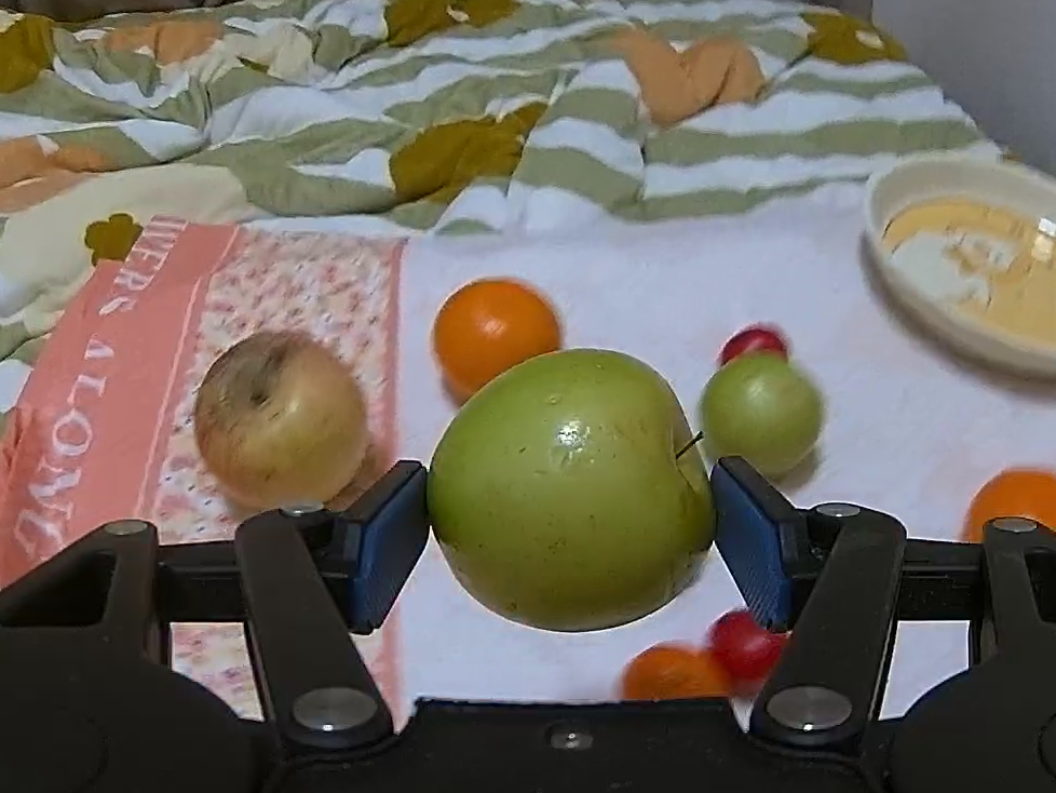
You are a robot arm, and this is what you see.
If you pull the large yellowish apple seen at (281,416) toward the centre of the photo, on which side of it are you, right or left? Answer: Right.
After a horizontal flip of the picture, which one should I tell a viewer is the rightmost, the orange seen at (491,323) or the large yellowish apple seen at (281,416)? Answer: The large yellowish apple.
Which direction should the orange seen at (491,323) be pushed, away from the camera or toward the camera, so it ends up the same distance from the lens as the large green apple seen at (569,488)? Answer: Toward the camera.
